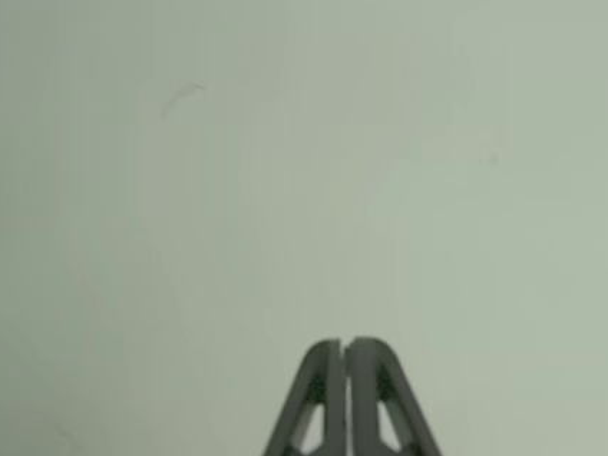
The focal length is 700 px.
Of the point at [230, 25] and the point at [549, 452], the shallower in depth is the point at [230, 25].
The point at [376, 10] sits 21 inches from the camera.
Seen from the camera, the point at [488, 264] lies at a depth of 24 inches.
